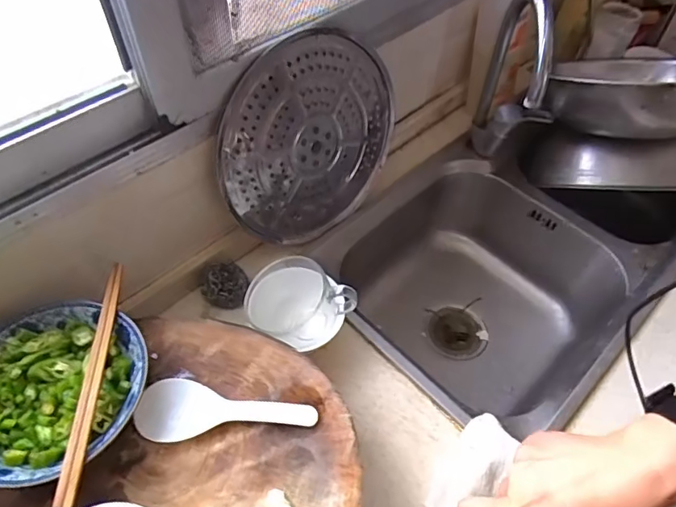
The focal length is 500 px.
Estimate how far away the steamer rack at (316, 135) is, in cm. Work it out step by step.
Edges: (304, 30), (304, 243)
Actual size parallel to the image plane ≈ 28.1 cm
Apparent size = 243 - 30 = 213 px
Depth = focal length × actual size / apparent size = 500 × 28.1 / 213 = 66.0 cm
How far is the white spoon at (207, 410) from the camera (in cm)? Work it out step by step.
Edges: (133, 413), (318, 412)
Actual size parallel to the image plane ≈ 17.9 cm
Apparent size = √((318 - 133)² + (413 - 412)²) = 185 px
Depth = focal length × actual size / apparent size = 500 × 17.9 / 185 = 48.4 cm
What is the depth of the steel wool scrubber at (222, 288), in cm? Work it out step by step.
Edges: (201, 284), (249, 284)
Actual size parallel to the image plane ≈ 6.5 cm
Apparent size = 249 - 201 = 48 px
Depth = focal length × actual size / apparent size = 500 × 6.5 / 48 = 67.7 cm
